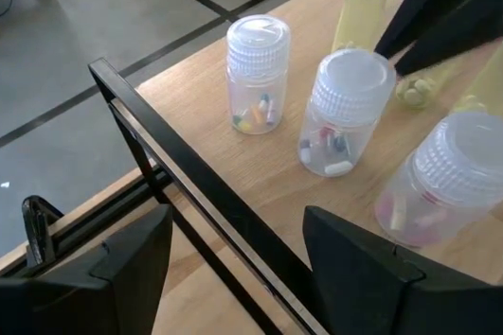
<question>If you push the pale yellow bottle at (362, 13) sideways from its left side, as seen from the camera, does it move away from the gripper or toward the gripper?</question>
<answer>away from the gripper</answer>
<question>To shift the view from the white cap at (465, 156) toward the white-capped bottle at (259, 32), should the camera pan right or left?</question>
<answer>left</answer>
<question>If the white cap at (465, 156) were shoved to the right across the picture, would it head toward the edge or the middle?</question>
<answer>the edge</answer>
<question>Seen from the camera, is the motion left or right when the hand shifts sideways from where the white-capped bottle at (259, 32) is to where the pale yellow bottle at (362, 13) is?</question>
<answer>right</answer>
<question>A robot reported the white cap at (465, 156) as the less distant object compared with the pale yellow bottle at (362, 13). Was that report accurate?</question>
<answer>yes</answer>
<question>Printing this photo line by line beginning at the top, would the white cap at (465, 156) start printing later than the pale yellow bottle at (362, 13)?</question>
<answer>yes</answer>
